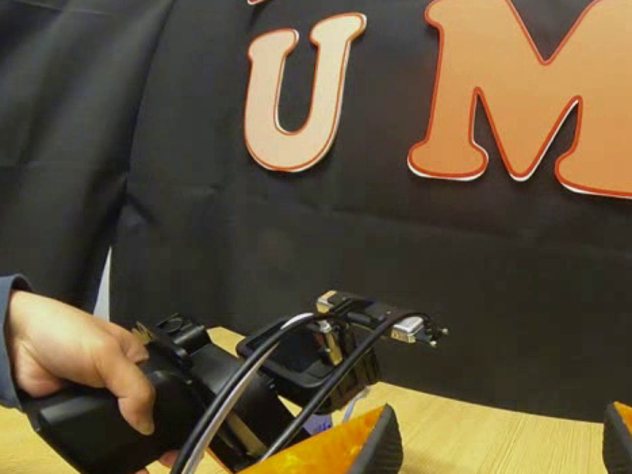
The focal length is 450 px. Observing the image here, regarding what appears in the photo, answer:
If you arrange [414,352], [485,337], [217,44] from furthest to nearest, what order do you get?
[217,44]
[414,352]
[485,337]

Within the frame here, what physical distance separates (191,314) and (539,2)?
974 millimetres

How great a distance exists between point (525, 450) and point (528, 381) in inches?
4.76

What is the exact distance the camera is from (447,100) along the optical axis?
53.6 centimetres

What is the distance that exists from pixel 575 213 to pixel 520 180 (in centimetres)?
8.5

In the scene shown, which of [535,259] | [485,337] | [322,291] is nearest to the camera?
[535,259]

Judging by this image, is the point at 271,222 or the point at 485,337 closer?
the point at 485,337

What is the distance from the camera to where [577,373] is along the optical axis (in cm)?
47.7

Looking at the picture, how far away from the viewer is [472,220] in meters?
0.54

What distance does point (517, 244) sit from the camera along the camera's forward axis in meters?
0.50

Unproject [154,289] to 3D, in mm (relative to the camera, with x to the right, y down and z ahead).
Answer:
(-433, 145, 1062)

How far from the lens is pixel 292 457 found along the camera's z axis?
0.398 ft

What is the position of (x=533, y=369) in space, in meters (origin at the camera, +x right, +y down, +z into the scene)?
(0.288, 0.215, 0.518)

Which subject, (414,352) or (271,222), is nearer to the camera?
(414,352)

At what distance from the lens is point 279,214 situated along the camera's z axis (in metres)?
0.77

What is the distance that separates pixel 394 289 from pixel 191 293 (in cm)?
54.0

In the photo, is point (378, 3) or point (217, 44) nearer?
point (378, 3)

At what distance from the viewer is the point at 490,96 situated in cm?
49.3

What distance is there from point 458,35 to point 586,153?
262 mm

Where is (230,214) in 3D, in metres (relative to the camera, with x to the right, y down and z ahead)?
(-0.177, -0.048, 0.868)

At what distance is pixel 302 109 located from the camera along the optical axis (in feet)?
2.36

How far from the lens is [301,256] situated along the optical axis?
753 millimetres

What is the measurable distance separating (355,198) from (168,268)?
581mm
